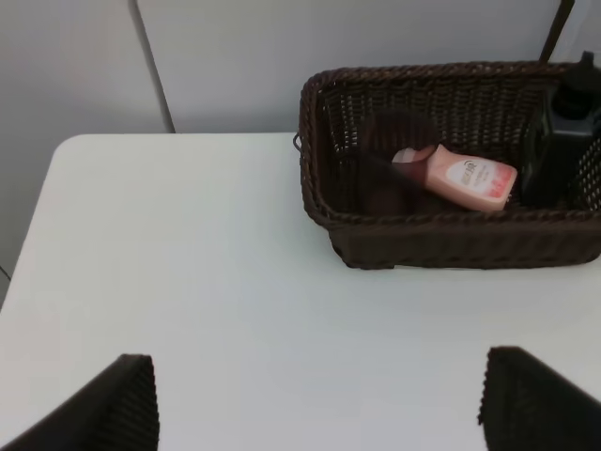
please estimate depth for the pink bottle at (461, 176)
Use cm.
The pink bottle at (461, 176) has a depth from the camera of 54.2 cm.
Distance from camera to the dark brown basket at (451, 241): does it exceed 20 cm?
yes
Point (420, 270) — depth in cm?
The distance from the camera to point (420, 270) is 52.7 cm.
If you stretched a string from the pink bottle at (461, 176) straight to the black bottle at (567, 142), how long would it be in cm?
distance from the pink bottle at (461, 176) to the black bottle at (567, 142) is roughly 9.8 cm
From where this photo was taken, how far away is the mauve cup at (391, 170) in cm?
The mauve cup at (391, 170) lies at roughly 56.6 cm from the camera.
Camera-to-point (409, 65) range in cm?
The picture puts point (409, 65) at a depth of 61.1 cm.
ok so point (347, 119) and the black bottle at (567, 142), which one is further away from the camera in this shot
Of point (347, 119) and the black bottle at (567, 142), the one with the larger depth is point (347, 119).
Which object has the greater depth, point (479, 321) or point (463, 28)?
Seen from the camera, of point (479, 321) and point (463, 28) the further one is point (463, 28).
